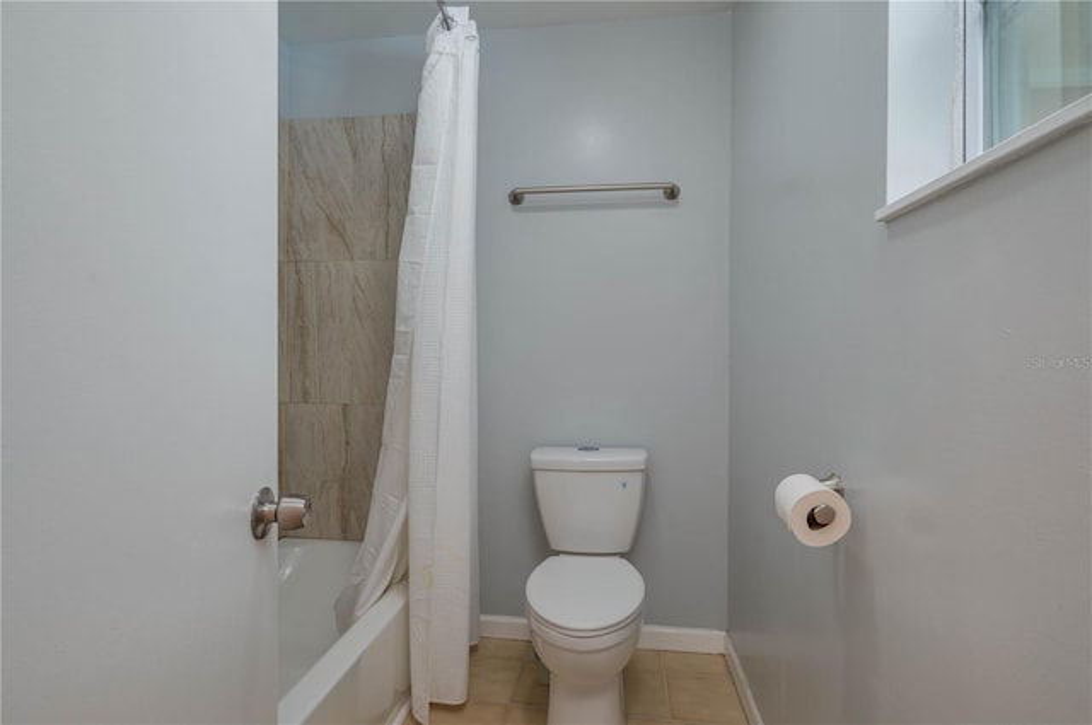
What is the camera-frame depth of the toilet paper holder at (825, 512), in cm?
80.4
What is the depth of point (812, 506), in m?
0.80
